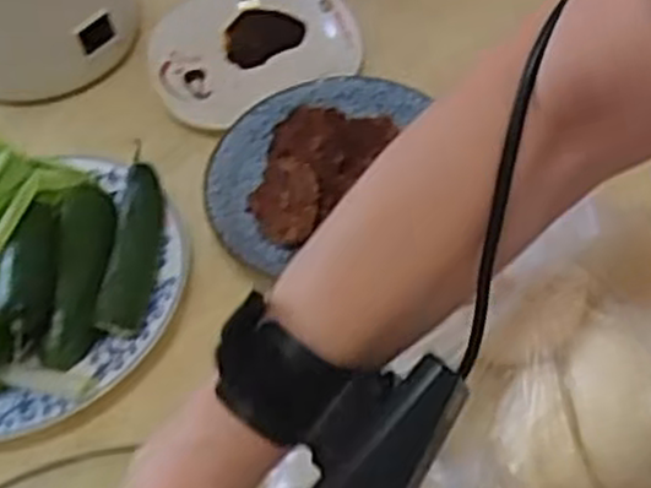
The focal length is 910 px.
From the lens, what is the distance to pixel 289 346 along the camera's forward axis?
34.8 centimetres

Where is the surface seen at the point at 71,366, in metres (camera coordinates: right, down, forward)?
(-0.142, 0.068, 0.575)

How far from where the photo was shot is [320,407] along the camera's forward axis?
355 millimetres

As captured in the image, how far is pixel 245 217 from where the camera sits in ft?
2.059

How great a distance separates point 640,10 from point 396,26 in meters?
0.455

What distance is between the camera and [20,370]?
574 millimetres

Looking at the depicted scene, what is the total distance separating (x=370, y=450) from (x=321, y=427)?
0.021 meters

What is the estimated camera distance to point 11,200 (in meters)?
0.605

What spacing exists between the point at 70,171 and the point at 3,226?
0.072 metres

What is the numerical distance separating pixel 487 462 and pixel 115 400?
0.240 m

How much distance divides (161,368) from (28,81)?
0.862 ft

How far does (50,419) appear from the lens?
1.825 ft

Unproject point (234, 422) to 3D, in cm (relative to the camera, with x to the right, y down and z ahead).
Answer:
(-3.1, 6.4, 35.2)

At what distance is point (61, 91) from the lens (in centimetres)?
73.6

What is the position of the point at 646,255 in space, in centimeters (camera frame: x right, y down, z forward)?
(18.1, 0.7, 49.4)

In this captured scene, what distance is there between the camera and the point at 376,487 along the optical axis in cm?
35.4

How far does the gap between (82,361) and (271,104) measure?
0.210 m

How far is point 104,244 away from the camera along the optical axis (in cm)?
60.0
